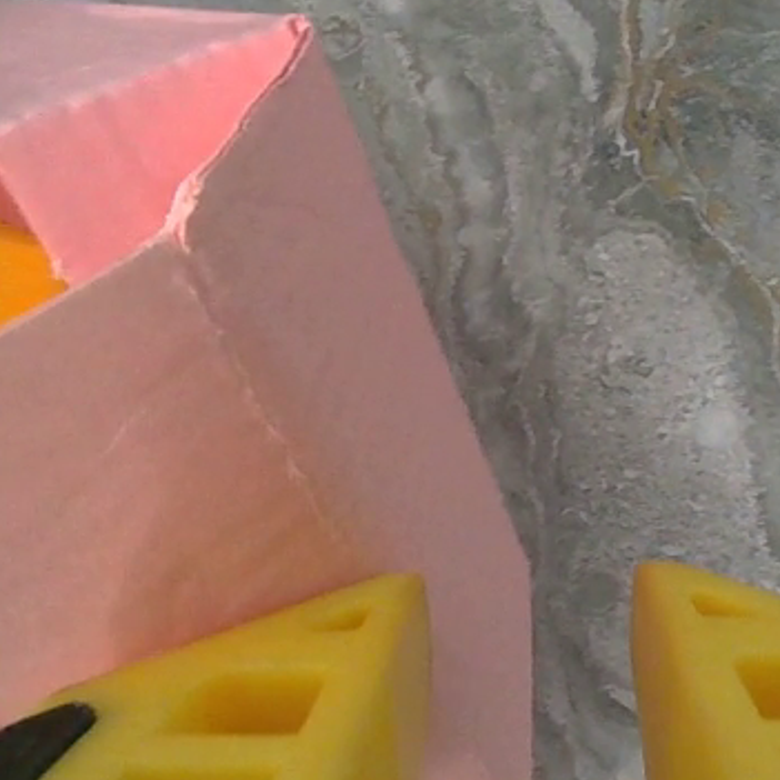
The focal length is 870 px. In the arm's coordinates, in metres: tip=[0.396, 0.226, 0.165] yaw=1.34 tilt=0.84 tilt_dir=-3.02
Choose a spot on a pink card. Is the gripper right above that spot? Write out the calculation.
Pink card: at (223, 434)
Spot straight below the gripper: (733, 591)
Offset right in the image ≈ -0.018 m
Offset up in the image ≈ 0.015 m
Image right, in the arm's axes = (cos(yaw), sin(yaw)) = (cos(1.34), sin(1.34)) = (0.229, 0.973)
Image up, in the arm's axes = (-sin(yaw), cos(yaw)) = (-0.973, 0.229)
Move = offset right × image right + offset up × image up = -0.018 × (0.229, 0.973) + 0.015 × (-0.973, 0.229) = (-0.019, -0.014) m
Goal = tip + move = (0.396, 0.226) + (-0.019, -0.014) = (0.377, 0.212) m
Length of the move = √((-0.019)² + (-0.014)²) = 0.024 m
Lined up (within 0.02 m)? 0.024 ≥ 0.02, so no
